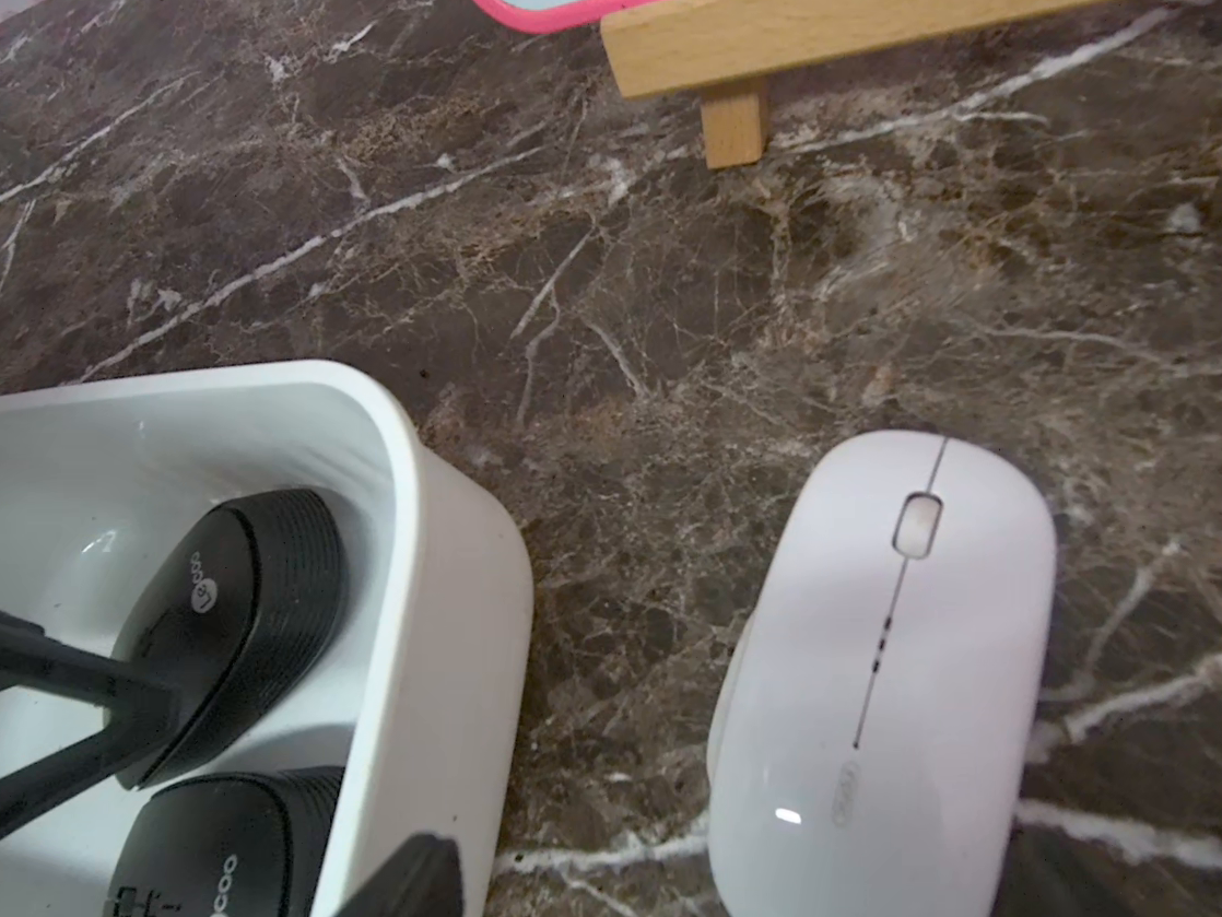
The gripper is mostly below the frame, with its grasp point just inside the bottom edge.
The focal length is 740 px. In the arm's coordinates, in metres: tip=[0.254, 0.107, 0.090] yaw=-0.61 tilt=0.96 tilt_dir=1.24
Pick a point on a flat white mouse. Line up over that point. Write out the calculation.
Flat white mouse: pixel (882, 709)
Going straight down, the gripper lands at: (820, 863)
Gap right in the image ≈ 0.014 m
Gap up in the image ≈ 0.025 m
Image right, in the arm's axes = (cos(yaw), sin(yaw)) = (cos(-0.61), sin(-0.61)) = (0.820, -0.573)
Image up, in the arm's axes = (-sin(yaw), cos(yaw)) = (0.573, 0.820)
Move = gap right × image right + gap up × image up = 0.014 × (0.820, -0.573) + 0.025 × (0.573, 0.820) = (0.026, 0.012) m
Target = tip + move = (0.254, 0.107) + (0.026, 0.012) = (0.280, 0.119) m
Distance to move = √(0.026² + 0.012²) = 0.029 m
Lined up already (within 0.02 m)? 0.029 ≥ 0.02, so no
